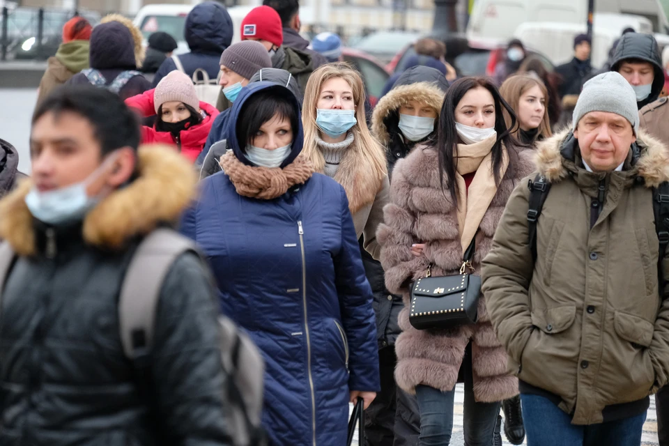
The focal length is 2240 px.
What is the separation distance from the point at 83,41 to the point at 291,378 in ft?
40.1

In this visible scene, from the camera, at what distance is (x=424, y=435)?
34.1 feet

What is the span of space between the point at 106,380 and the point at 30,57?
37029 mm

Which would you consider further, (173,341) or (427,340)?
(427,340)

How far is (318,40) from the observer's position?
23.4m

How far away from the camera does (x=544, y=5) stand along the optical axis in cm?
5581

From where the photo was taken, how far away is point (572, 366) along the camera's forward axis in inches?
328

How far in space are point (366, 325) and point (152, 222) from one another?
366 cm

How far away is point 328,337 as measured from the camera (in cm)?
848

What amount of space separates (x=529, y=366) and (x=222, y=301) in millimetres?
1186

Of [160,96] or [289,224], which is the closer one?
[289,224]

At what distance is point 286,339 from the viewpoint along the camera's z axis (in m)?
8.34

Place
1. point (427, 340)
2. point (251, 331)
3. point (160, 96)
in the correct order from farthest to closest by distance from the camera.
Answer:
1. point (160, 96)
2. point (427, 340)
3. point (251, 331)

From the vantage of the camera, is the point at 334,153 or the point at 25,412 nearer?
the point at 25,412

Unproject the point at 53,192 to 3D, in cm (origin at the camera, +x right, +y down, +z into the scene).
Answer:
(-65, -7, 521)

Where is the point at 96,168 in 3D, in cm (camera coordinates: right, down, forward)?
(-56, -13, 528)

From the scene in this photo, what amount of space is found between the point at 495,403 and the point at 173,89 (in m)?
4.17

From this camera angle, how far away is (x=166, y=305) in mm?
5078

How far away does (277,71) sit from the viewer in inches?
522

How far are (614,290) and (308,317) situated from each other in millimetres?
1145

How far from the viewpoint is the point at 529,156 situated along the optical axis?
11.3 m

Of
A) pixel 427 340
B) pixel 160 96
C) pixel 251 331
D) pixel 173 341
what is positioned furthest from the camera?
pixel 160 96

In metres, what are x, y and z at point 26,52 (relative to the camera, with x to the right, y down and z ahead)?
(-5.66, -3.13, 41.16)
